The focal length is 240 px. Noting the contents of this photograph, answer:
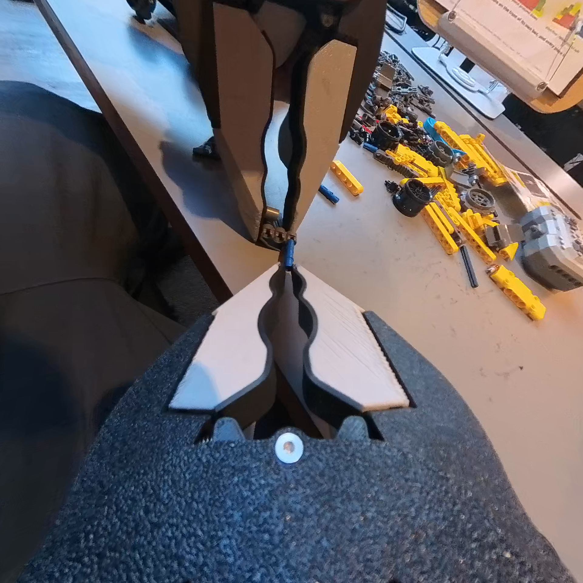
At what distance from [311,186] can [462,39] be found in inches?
20.85

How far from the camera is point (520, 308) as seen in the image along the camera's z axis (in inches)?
9.23

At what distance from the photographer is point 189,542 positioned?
4.0 centimetres

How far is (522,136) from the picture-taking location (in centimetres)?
51.7

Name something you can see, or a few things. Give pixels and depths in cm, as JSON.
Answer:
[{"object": "grey block", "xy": [555, 252], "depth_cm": 24.7}, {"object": "blue pin", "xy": [288, 253], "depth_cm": 15.0}]

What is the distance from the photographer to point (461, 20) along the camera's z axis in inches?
15.63

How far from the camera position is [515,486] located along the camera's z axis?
0.15 meters

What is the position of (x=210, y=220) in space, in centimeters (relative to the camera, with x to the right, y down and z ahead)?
(-5.3, -4.6, 16.0)

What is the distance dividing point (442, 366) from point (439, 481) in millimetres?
148

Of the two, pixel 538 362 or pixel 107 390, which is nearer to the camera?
pixel 107 390

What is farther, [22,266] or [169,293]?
[169,293]

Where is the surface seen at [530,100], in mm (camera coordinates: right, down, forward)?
(424, -337, 433)

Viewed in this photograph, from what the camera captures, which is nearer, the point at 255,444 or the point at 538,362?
the point at 255,444

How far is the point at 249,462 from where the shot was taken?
0.161 ft

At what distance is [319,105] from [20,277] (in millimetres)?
234

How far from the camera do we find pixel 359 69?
0.12 meters

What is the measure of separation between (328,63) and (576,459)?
30.1 cm

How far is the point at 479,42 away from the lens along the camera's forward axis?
1.323 ft
